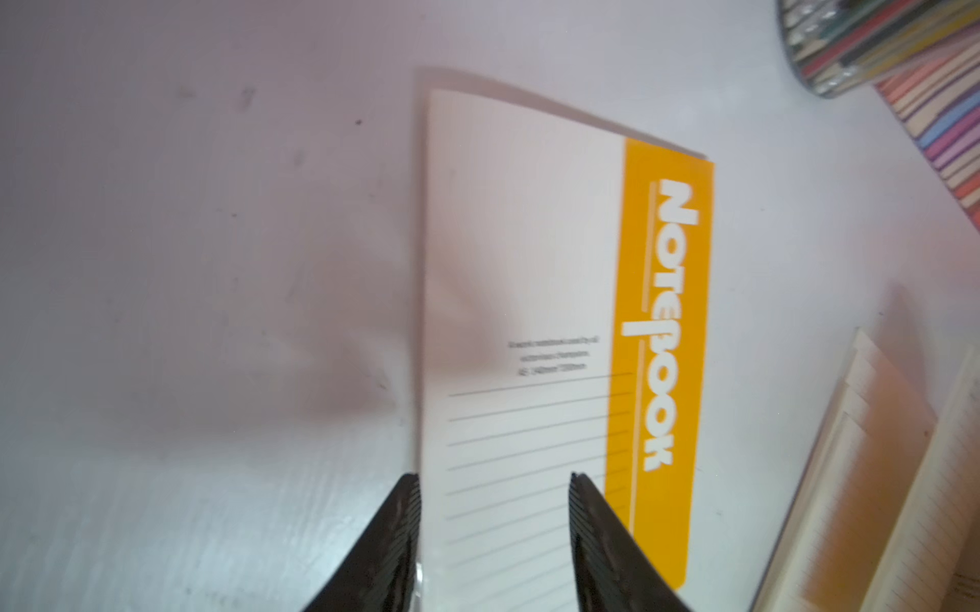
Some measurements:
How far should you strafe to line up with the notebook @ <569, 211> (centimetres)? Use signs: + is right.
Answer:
3.1
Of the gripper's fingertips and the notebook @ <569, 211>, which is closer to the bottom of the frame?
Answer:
the gripper's fingertips
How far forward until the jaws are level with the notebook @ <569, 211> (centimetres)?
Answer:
7.5
